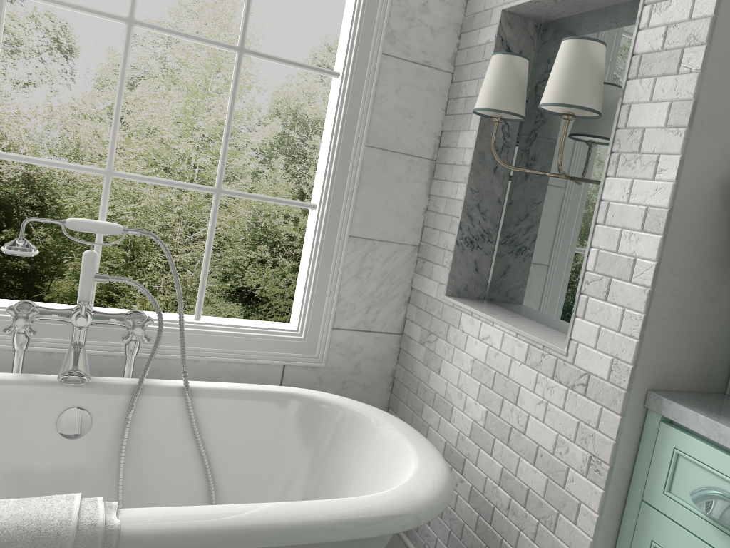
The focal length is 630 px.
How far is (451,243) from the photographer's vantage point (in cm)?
245

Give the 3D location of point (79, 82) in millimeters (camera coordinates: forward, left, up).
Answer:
(6625, 2995, 1729)

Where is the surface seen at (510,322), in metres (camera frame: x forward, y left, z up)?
(2.10, -0.48, -0.25)

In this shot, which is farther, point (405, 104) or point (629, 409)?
point (405, 104)

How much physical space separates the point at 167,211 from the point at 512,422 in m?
5.93

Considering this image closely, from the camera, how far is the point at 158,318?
2.12 metres

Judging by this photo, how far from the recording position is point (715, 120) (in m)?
1.57

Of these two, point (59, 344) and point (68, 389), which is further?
point (59, 344)

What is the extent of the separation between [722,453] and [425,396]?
1.20 m

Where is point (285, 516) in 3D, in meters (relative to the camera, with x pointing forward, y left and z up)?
(1.43, 0.18, -0.61)

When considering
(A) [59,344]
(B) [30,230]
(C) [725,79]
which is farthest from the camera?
(B) [30,230]

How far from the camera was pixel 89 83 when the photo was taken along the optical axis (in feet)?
21.9

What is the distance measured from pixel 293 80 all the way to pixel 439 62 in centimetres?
519

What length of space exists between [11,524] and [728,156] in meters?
1.80

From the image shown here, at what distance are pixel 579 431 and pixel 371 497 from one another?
60 centimetres

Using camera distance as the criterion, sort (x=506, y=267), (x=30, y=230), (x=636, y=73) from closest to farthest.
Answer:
1. (x=636, y=73)
2. (x=506, y=267)
3. (x=30, y=230)

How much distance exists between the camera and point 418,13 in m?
2.51

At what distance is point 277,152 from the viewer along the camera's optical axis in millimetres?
7551

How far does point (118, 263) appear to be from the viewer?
278 inches

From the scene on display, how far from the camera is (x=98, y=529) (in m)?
1.23

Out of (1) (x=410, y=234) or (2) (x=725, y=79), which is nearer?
(2) (x=725, y=79)

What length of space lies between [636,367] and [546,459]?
1.36 ft

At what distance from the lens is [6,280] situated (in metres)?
6.66
